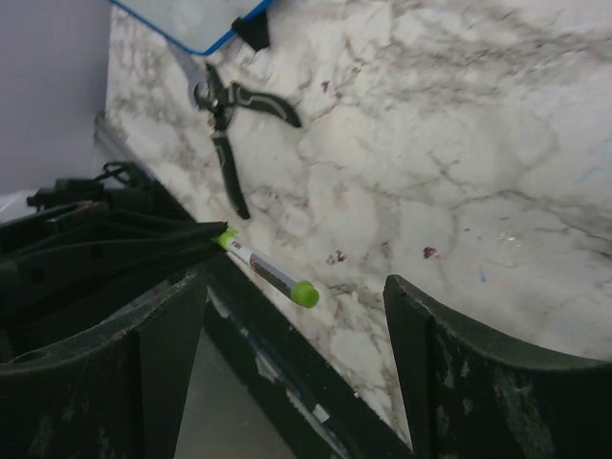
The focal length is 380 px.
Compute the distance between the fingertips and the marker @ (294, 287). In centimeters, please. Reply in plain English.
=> Something like 1.2 cm.
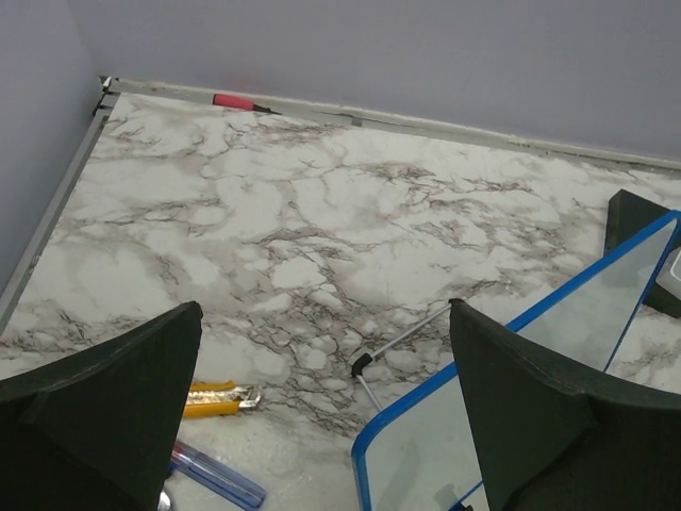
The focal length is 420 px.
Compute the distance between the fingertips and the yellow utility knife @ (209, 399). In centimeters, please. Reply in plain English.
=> Something like 26.9 cm.
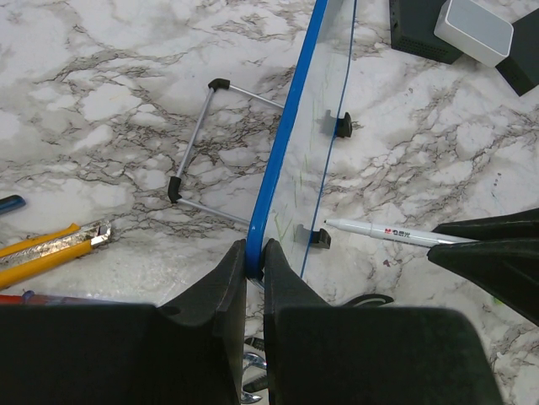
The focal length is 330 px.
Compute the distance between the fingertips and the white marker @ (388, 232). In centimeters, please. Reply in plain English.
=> Something like 9.8 cm.
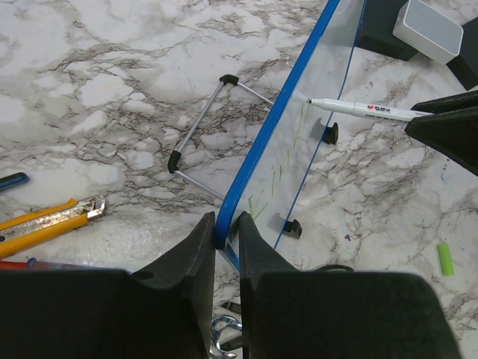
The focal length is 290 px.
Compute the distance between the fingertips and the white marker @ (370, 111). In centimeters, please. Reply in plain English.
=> Something like 12.5 cm.
